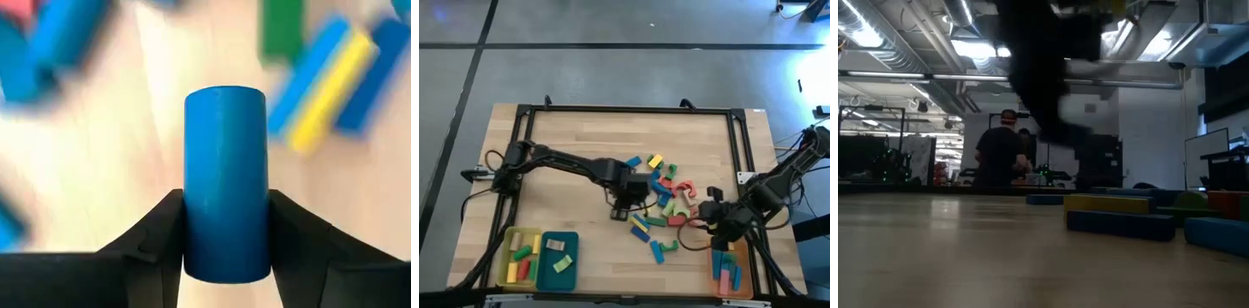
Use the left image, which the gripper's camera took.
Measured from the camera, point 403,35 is 16.7cm away.
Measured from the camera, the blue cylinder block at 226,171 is 8.6cm away.
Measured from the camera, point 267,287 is 19.4cm away.
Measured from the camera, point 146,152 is 18.4cm away.
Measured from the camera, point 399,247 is 19.3cm away.
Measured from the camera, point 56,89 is 17.9cm away.
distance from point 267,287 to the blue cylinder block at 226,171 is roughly 14.4cm
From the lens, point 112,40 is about 17.7cm away.
